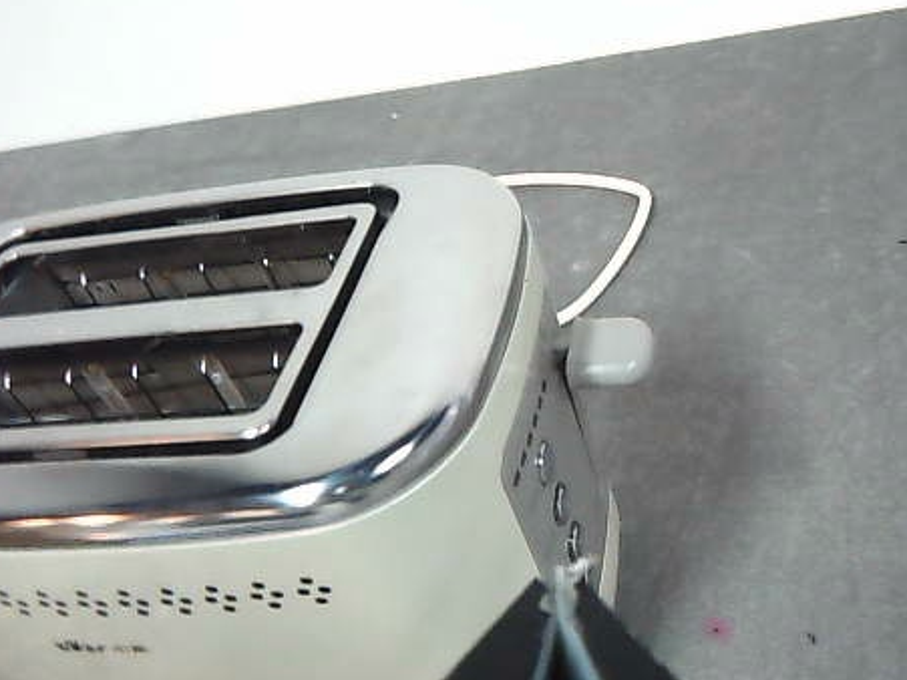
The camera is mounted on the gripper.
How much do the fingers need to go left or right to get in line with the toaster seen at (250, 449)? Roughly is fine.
left 0.08 m
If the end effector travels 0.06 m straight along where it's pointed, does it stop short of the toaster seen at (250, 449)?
yes
